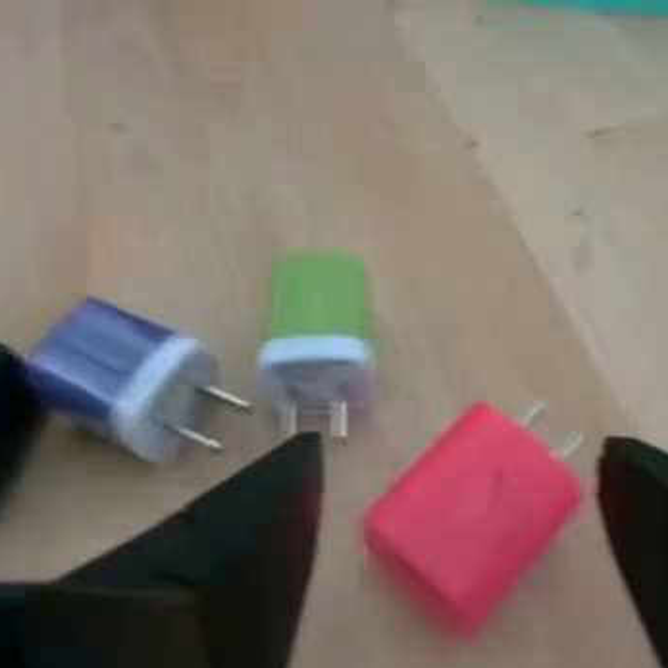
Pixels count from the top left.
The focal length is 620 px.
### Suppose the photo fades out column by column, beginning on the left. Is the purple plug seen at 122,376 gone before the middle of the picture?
yes

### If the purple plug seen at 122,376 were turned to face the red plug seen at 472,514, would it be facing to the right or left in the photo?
right

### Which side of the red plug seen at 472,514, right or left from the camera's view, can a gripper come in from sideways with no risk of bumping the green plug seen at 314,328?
right

